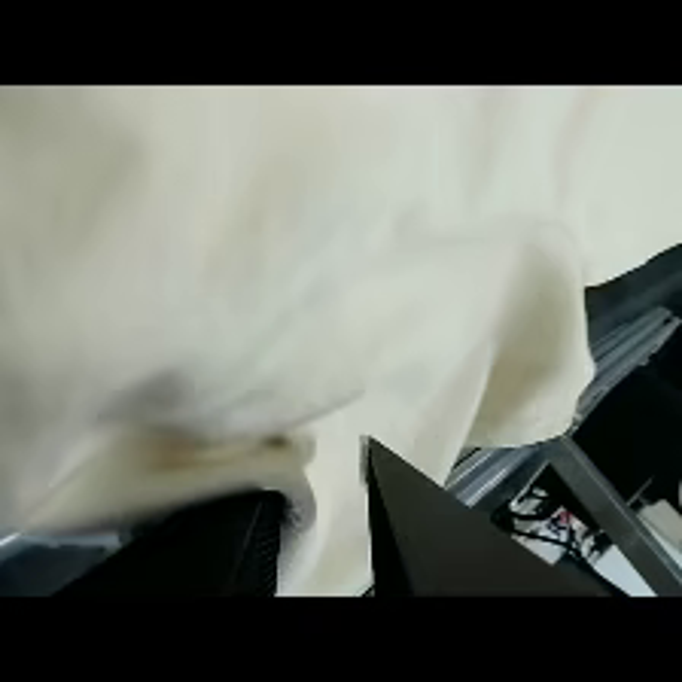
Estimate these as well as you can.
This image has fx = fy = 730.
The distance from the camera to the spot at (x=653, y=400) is 61.1 centimeters.
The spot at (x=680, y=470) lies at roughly 59.3 centimeters from the camera.
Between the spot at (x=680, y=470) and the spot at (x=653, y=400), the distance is 6.0 centimeters.
